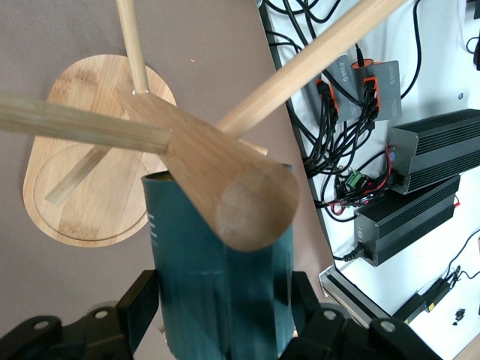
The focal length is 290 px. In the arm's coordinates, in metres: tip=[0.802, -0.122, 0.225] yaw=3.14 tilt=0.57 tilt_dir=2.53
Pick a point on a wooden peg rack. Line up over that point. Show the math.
Wooden peg rack: at (187, 142)
Going straight down, the gripper lands at: (147, 173)
Gap right in the image ≈ -0.017 m (measured parallel to the ground, though from here the point appears right of the landing spot)
Gap up in the image ≈ 0.094 m
Image right, in the arm's axes = (cos(yaw), sin(yaw)) = (cos(3.14), sin(3.14)) = (-1.000, 0.002)
Image up, in the arm's axes = (-sin(yaw), cos(yaw)) = (-0.002, -1.000)
Move = gap right × image right + gap up × image up = -0.017 × (-1.000, 0.002) + 0.094 × (-0.002, -1.000) = (0.017, -0.094) m
New position = tip + move = (0.802, -0.122) + (0.017, -0.094) = (0.819, -0.216) m
Length of the move = √(0.017² + (-0.094)²) = 0.096 m
Lined up before moving (within 0.02 m)? 0.096 ≥ 0.02, so no
